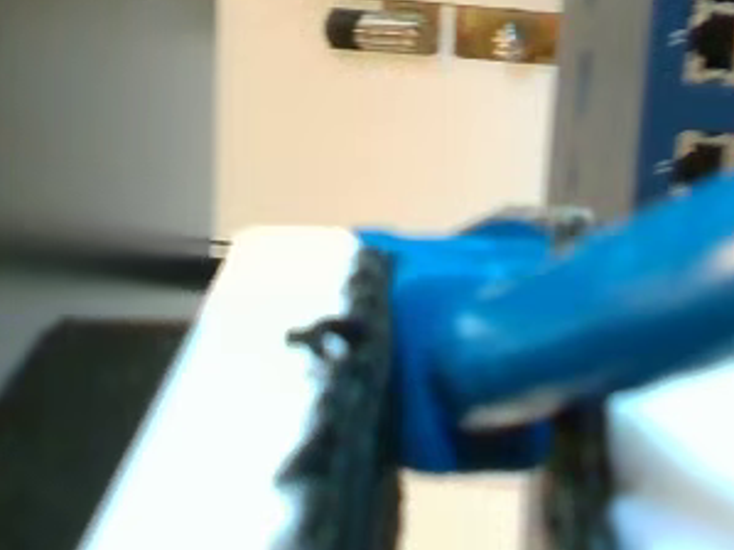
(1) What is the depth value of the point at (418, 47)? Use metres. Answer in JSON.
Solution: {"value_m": 2.77}
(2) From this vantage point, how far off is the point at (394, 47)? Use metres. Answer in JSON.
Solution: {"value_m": 2.78}
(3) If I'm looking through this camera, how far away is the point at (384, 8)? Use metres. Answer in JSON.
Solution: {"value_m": 2.75}
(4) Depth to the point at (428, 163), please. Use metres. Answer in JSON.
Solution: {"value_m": 2.85}
